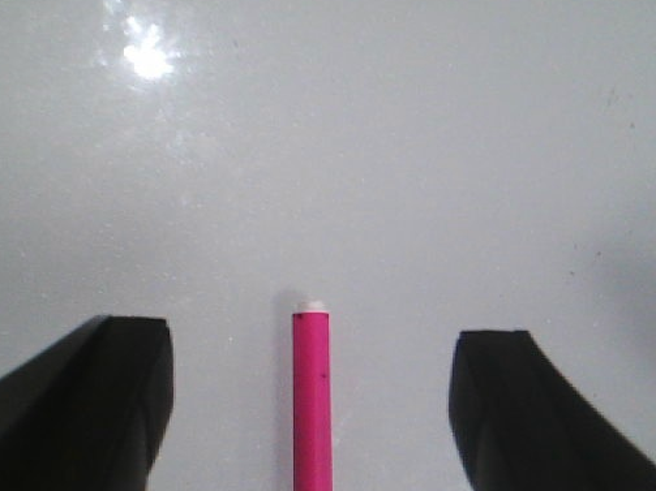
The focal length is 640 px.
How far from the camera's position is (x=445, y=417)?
0.280 m

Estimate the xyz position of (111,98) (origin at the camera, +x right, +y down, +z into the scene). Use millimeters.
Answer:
(-98, -66, 287)

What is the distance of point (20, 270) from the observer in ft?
0.876

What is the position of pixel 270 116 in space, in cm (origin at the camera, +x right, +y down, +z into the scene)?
(-2.7, -6.0, 29.5)

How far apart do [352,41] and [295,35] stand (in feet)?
0.092

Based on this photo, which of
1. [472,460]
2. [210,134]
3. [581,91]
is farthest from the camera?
[581,91]

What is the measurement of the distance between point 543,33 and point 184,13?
17.8cm

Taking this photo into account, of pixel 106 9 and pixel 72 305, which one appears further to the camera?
pixel 106 9

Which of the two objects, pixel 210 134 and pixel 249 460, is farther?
pixel 210 134

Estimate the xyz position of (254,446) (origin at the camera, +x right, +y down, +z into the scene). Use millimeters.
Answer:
(-30, 83, 267)

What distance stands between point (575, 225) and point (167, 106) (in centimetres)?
19.8

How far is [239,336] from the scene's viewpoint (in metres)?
0.275

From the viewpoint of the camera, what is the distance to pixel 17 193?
0.896 feet

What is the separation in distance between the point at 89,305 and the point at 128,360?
184 mm

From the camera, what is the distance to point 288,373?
27.5 centimetres

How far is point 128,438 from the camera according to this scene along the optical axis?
0.277 ft

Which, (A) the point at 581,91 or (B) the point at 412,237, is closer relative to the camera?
(B) the point at 412,237

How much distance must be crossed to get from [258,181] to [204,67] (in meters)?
0.061

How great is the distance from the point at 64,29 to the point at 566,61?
0.242m

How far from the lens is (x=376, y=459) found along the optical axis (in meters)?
0.273

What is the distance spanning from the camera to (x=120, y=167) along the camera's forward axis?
0.281 metres

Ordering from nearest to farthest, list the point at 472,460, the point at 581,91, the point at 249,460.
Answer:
the point at 472,460, the point at 249,460, the point at 581,91

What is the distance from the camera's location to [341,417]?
0.274 meters
